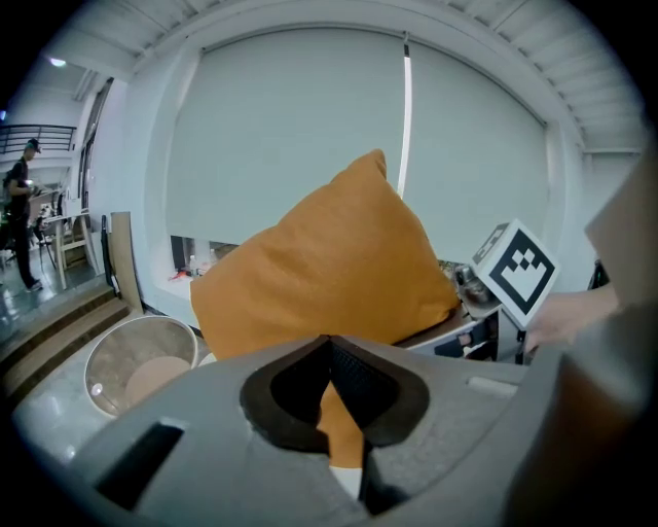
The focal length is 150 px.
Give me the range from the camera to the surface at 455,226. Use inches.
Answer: 32.9in
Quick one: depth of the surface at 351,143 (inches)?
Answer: 30.0in
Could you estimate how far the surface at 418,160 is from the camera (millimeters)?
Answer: 750mm
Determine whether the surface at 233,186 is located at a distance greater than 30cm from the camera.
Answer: Yes
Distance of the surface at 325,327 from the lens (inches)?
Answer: 5.5in
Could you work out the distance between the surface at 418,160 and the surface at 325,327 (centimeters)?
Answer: 104.4cm
